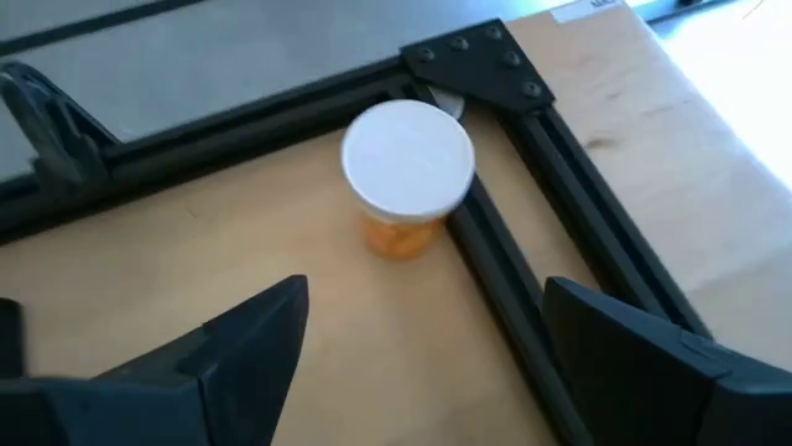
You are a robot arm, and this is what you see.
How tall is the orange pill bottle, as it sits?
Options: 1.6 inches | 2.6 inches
2.6 inches
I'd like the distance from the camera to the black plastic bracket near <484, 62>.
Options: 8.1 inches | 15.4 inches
8.1 inches
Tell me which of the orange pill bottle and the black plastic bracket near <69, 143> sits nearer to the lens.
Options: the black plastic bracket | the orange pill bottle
the orange pill bottle
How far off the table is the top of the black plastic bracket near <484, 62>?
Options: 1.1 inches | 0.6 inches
1.1 inches
